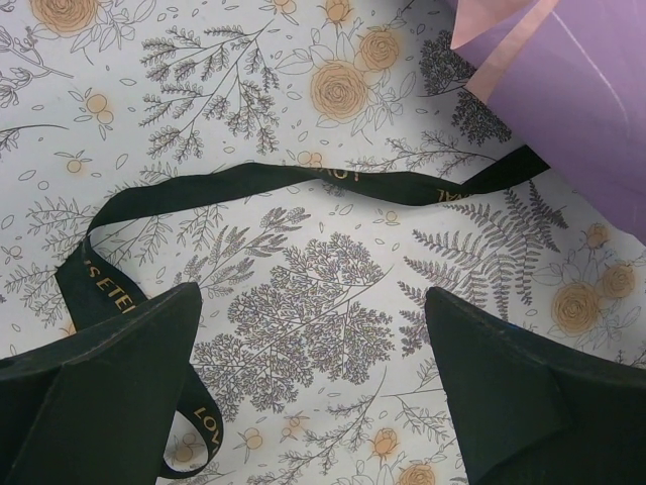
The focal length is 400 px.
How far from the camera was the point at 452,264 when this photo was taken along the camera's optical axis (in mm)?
283

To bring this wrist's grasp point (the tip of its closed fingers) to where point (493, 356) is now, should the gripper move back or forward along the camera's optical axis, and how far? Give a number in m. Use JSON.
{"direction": "back", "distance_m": 0.056}

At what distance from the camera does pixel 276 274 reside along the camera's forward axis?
0.268m

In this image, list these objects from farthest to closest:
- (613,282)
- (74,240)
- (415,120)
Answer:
(613,282)
(415,120)
(74,240)

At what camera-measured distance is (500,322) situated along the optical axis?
0.344 feet

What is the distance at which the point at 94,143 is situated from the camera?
252 mm

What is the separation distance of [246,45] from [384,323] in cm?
21.0

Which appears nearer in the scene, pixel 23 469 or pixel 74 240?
pixel 23 469

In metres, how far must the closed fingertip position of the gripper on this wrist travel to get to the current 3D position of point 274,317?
0.127

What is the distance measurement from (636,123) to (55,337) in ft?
1.142

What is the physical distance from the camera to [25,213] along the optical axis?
0.249 m

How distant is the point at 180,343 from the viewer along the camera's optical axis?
128 millimetres

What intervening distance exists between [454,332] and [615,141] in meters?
0.152

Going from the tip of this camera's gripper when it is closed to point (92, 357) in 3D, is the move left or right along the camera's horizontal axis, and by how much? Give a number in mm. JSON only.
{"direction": "left", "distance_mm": 43}

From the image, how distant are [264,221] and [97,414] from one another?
193 millimetres

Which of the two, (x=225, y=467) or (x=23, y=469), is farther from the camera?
(x=225, y=467)

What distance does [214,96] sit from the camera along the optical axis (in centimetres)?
25.9

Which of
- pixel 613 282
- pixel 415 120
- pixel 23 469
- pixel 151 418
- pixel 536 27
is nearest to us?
pixel 23 469

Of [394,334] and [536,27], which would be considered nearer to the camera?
[536,27]

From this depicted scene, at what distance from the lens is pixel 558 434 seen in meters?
0.068

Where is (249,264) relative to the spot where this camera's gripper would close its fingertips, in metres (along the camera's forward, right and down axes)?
(0.117, -0.042, -0.006)

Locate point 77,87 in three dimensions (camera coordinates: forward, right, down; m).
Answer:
(0.249, -0.152, -0.101)

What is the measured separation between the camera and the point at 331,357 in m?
0.275

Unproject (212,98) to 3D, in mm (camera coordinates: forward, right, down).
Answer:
(259, -67, -97)

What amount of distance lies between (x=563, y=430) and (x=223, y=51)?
27.0 centimetres

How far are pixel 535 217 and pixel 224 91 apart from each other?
0.780 ft

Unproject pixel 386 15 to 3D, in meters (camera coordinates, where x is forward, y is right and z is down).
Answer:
(0.270, 0.049, -0.159)
